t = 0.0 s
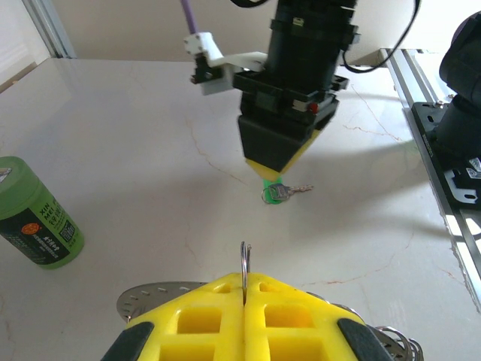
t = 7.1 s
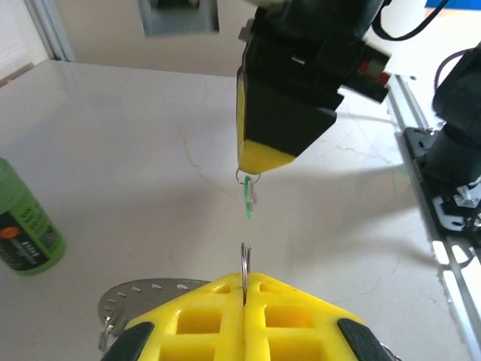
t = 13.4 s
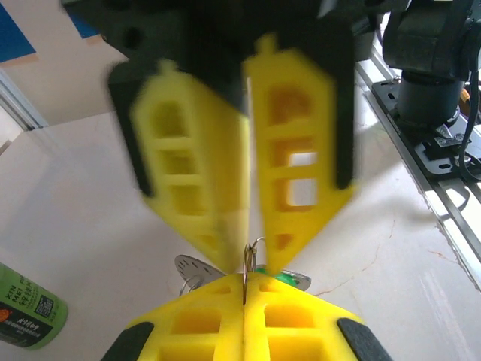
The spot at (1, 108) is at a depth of 67 cm.
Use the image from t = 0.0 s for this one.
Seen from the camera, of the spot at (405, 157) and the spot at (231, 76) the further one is the spot at (405, 157).
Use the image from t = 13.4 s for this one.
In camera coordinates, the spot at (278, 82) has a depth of 7 cm.
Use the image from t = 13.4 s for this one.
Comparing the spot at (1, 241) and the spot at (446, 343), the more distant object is the spot at (1, 241).
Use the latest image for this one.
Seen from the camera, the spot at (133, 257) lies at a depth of 33 cm.
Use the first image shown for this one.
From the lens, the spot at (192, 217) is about 33 cm away.
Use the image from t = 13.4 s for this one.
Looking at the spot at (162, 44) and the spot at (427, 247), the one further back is the spot at (427, 247).
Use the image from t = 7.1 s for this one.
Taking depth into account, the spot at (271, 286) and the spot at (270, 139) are 11 cm apart.
